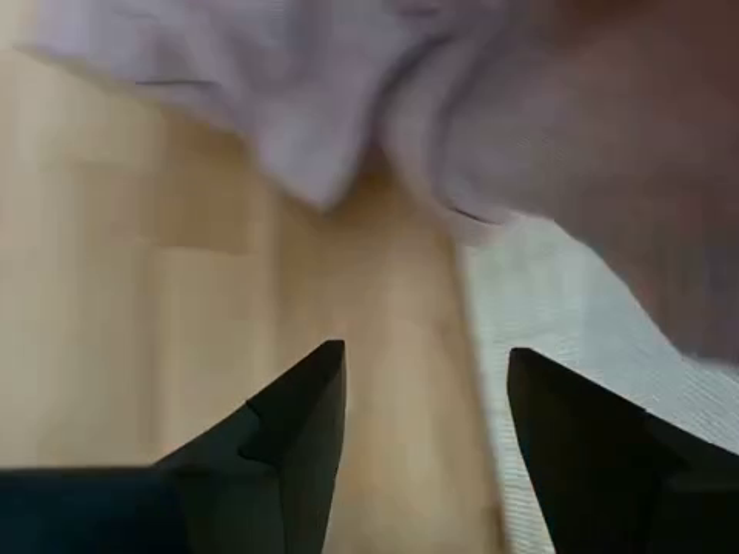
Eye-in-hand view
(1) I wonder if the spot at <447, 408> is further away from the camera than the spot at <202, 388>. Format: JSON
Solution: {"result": true}
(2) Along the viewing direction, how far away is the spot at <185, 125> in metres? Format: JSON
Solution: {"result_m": 0.246}
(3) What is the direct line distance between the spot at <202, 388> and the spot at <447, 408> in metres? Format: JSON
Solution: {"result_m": 0.148}
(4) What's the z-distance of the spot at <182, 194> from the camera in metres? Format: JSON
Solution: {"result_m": 0.237}
